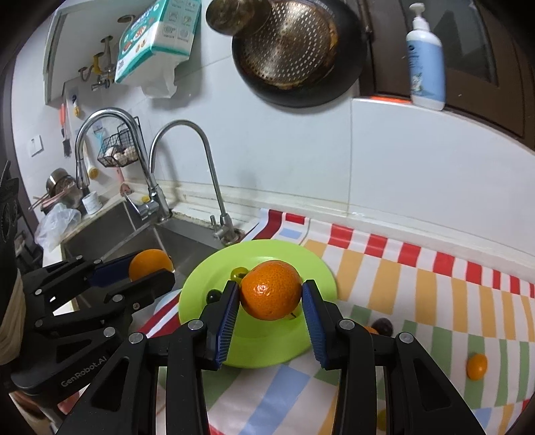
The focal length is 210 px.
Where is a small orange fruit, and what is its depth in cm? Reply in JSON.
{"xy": [272, 287], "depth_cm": 11.2}
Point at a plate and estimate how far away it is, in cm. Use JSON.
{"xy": [260, 343], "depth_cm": 21.7}
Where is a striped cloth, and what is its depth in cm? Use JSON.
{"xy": [400, 281], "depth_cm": 26.9}
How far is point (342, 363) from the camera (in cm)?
6.5
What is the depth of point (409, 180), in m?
0.27
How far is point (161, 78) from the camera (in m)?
0.32
